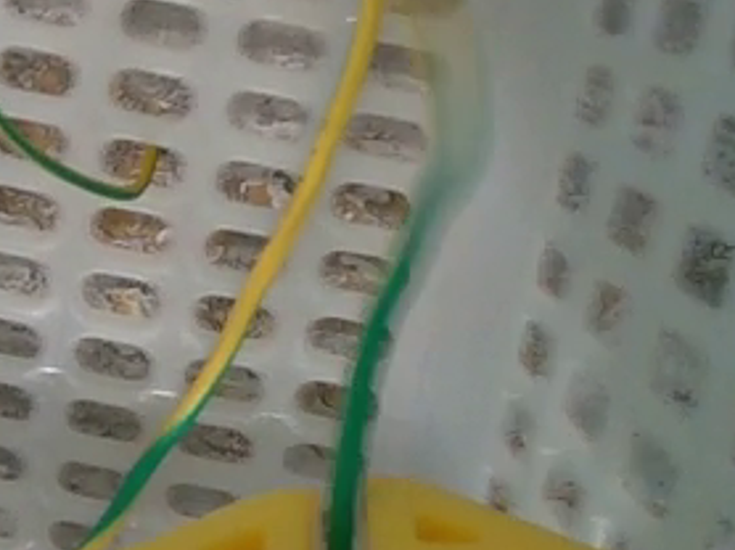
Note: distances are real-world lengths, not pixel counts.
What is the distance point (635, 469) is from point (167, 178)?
0.226 feet

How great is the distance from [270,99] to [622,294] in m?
0.051

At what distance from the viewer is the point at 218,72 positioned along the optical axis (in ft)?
0.433

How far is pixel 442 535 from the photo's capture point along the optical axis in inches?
3.31

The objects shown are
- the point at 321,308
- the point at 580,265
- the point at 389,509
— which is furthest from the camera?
the point at 321,308

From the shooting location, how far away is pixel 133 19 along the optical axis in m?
0.130

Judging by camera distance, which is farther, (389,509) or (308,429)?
(308,429)

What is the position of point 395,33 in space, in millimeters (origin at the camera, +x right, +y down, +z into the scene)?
(4, -31, 129)

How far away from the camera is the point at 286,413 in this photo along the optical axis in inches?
5.77

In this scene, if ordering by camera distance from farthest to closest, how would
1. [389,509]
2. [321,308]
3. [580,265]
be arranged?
[321,308] → [580,265] → [389,509]

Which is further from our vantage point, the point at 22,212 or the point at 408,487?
the point at 22,212

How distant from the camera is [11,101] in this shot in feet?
0.440

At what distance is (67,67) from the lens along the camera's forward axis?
0.435ft

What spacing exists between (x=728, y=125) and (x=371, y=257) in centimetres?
5.6

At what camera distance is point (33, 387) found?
14.7cm

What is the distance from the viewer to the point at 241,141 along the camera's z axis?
0.135 meters

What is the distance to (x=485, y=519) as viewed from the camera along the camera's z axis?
86mm

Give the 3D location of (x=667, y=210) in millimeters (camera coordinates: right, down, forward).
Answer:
(30, -7, 104)

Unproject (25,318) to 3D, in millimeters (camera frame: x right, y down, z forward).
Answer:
(-48, 6, 144)

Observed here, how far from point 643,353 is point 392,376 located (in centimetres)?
4.4

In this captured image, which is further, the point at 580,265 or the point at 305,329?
the point at 305,329

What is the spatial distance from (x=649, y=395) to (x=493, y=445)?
0.117ft

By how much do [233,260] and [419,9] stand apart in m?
0.042
